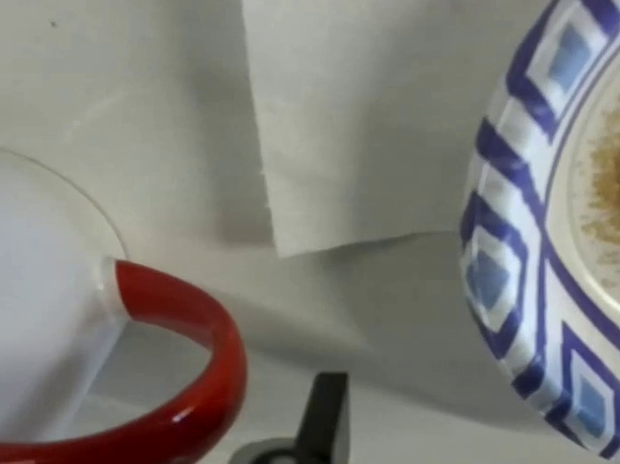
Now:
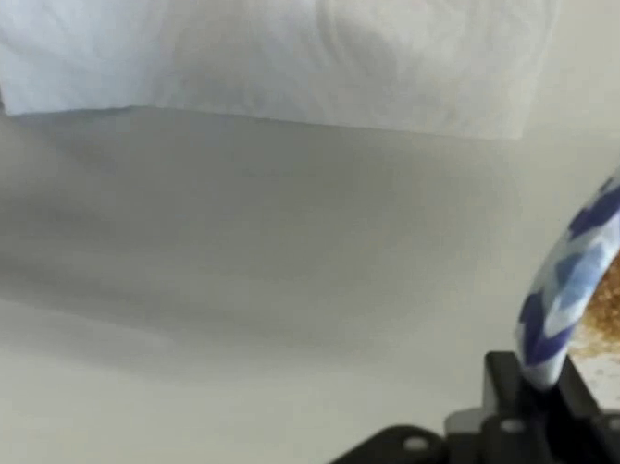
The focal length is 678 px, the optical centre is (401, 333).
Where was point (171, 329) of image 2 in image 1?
out of view
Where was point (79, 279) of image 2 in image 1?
out of view
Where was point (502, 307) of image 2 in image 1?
out of view
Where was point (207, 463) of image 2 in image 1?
out of view
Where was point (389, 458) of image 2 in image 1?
on the gripper
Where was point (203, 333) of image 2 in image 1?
out of view
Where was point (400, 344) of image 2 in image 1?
out of view
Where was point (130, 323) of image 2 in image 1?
out of view
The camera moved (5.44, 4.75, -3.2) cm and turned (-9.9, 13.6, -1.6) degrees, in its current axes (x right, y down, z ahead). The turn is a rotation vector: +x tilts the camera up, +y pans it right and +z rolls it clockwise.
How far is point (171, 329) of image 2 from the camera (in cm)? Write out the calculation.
Same point in image 1: out of view, so can't triangulate
Depth by eye: about 31.4 cm
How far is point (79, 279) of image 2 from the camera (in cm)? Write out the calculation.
Same point in image 1: out of view, so can't triangulate
Depth by eye: about 28.9 cm
